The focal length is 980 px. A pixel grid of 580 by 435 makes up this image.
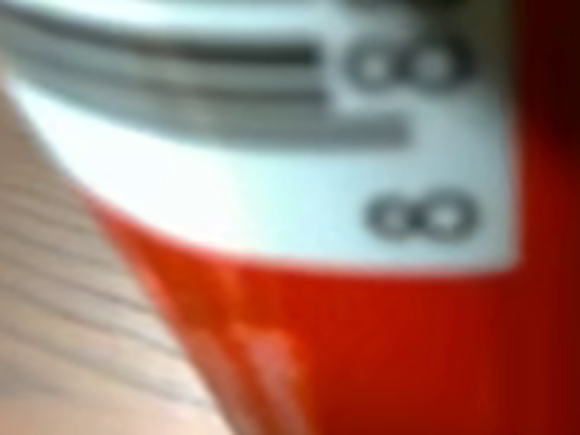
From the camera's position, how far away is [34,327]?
26.3 centimetres

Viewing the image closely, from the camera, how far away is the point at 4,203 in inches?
9.91

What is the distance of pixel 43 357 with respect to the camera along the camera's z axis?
0.871ft

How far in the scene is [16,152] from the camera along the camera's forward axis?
246 mm

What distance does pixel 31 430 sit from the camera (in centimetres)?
27.5

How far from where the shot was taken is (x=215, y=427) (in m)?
0.258

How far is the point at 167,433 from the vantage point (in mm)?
263
